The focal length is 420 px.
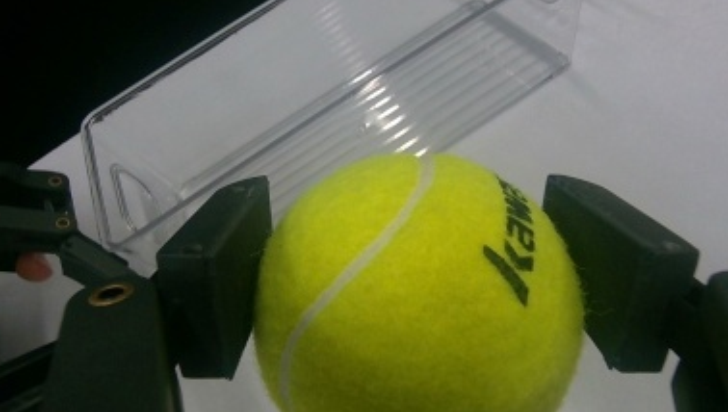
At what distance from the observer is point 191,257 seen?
6.8 cm

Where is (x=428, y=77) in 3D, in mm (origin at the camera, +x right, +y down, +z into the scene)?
(42, -84, 274)

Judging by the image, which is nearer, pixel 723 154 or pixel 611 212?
pixel 611 212

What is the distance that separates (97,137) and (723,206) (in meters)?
0.308

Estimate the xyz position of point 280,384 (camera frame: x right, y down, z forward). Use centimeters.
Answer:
(-1.5, 3.2, 7.5)

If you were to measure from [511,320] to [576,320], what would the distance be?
0.064 ft

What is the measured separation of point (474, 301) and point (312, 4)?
0.243m

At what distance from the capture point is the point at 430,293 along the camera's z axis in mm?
65

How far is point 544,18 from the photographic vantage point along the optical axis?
25.0 cm

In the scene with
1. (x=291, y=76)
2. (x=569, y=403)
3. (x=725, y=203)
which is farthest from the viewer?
(x=291, y=76)

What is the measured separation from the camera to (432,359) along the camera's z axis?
0.207 ft

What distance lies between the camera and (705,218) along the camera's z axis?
0.595 feet

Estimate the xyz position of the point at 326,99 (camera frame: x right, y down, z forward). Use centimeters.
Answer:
(-2.6, -7.4, 29.2)

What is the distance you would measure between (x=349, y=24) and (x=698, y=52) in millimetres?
210

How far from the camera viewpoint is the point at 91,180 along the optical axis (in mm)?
201

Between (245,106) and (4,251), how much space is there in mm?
157

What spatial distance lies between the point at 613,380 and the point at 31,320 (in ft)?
1.099

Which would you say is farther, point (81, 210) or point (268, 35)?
point (81, 210)

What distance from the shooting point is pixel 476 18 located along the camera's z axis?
18.3 cm

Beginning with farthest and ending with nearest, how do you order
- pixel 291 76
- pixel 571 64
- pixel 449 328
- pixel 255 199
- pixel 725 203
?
pixel 291 76
pixel 571 64
pixel 725 203
pixel 255 199
pixel 449 328

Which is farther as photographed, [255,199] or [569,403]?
[569,403]

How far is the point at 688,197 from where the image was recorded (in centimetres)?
18.8

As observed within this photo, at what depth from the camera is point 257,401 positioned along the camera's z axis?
0.200 meters
